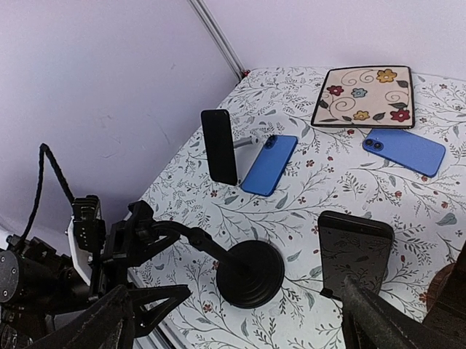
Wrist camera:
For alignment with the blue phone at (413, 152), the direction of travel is right.
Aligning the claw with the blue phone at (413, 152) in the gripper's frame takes 29.7 centimetres to the right and 2.5 centimetres down.
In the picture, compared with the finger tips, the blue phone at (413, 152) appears higher.
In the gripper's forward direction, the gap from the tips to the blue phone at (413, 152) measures 25.6 centimetres.
